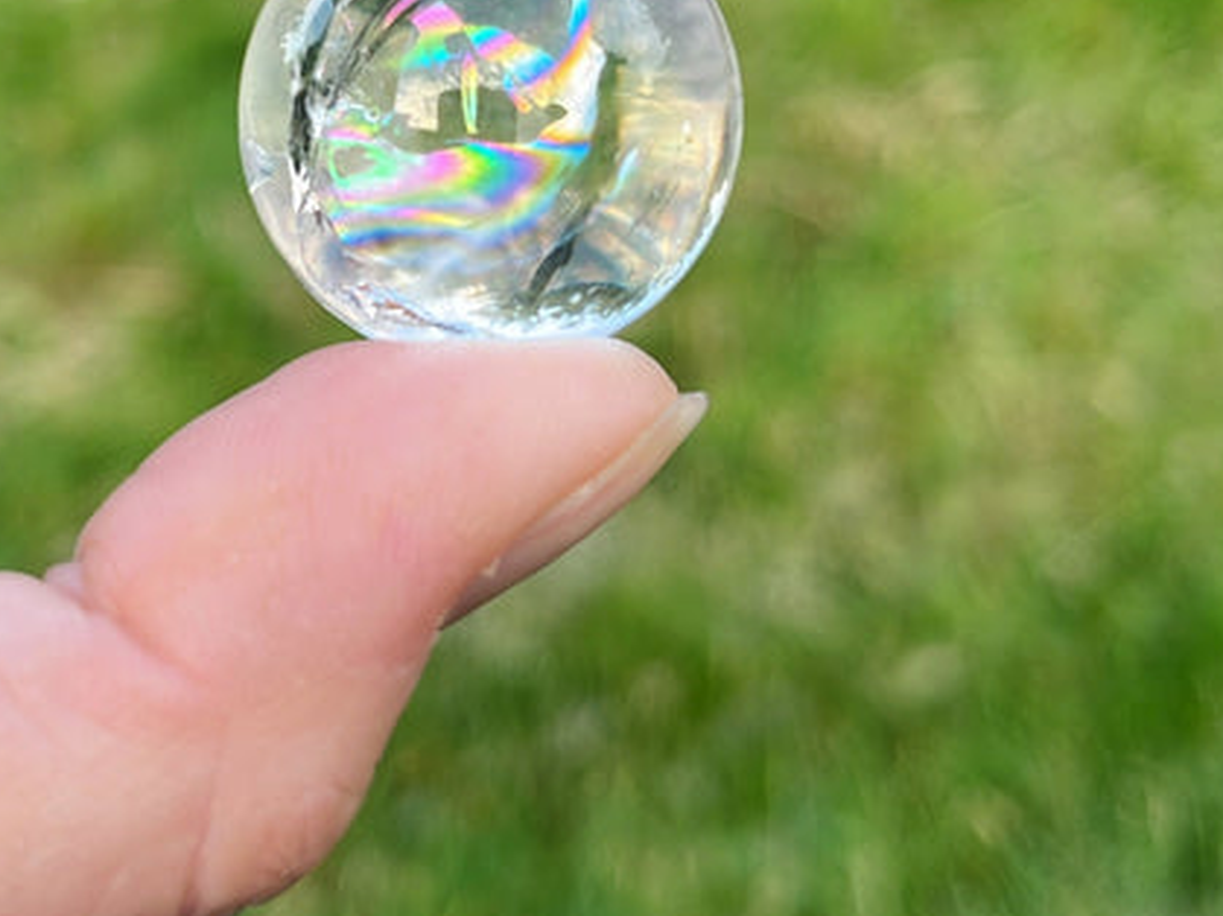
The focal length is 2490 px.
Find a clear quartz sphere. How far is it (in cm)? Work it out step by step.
Location: (491, 112)
Edge pixels: (240, 129), (737, 88)
Span in the image = √((737 - 240)² + (129 - 88)²) = 499 px
Physical span ≈ 2.4 cm
Depth = focal length × physical span / span in the image = 2490 × 2.4 / 499 = 12.0 cm
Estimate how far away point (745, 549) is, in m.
0.159
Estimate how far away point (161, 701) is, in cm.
11.0
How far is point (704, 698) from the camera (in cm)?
15.1
